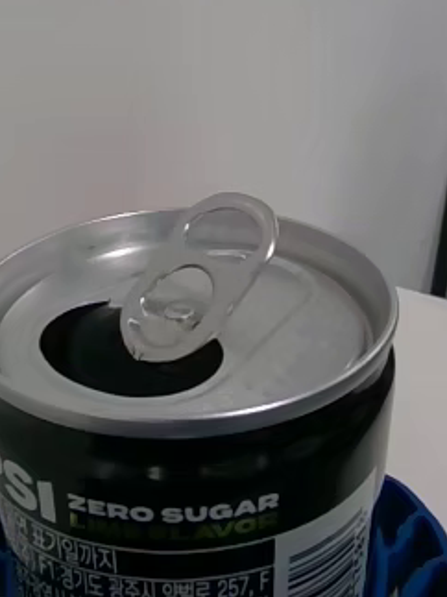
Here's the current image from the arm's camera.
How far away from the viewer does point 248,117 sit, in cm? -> Roughly 54.5 cm.
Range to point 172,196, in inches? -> Roughly 18.8 in.
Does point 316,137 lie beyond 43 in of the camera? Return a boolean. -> false
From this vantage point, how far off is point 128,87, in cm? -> It's about 40.0 cm away.
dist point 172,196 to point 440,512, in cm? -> Estimated: 30.4 cm.
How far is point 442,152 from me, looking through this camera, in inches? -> Point 442,152 sits about 49.9 in away.
